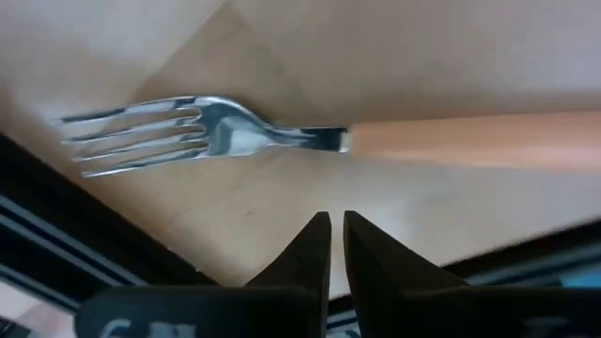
(1) What's the camera depth reading for the fork at <310, 138>? Tell me briefly.
Solution: It's roughly 4.4 inches from the lens.
(2) Going by depth from the camera, is the surface at <4, 119> the nearer one relative to the surface at <542, 83>? (Y/N)
Solution: N.
(3) What's the z-distance of the surface at <189, 130> from the camera? Tell me briefly.
Solution: 4.5 inches from the camera.
(4) What's the depth to the surface at <435, 196>? Tell me briefly.
Solution: About 5.0 inches from the camera.
(5) Estimate how far from the lens the surface at <375, 186> is. Tell me briefly.
Solution: About 5.0 inches from the camera.
(6) From where this photo was taken, how far away is the surface at <141, 251>? Tell me briefly.
Solution: Depth: 6.2 inches.
(7) How far apart are the fork at <310, 138> and the surface at <84, 204> in real space, point to point? Tell me briefly.
Solution: I'd say 4.4 inches.
